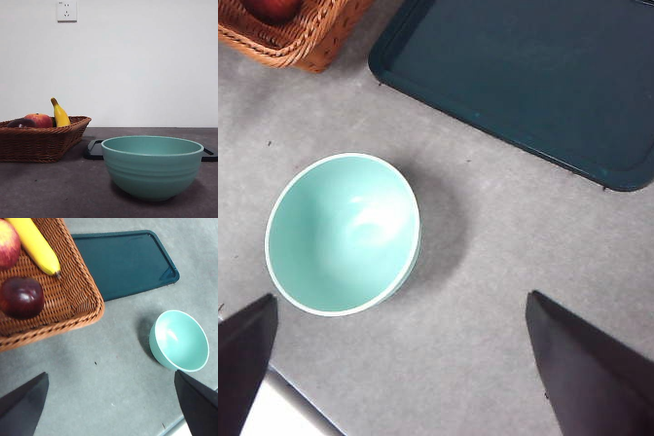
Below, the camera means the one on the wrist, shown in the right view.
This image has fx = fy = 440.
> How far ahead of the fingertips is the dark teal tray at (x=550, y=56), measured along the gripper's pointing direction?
27.8 cm.
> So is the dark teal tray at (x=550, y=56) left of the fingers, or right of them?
Right.
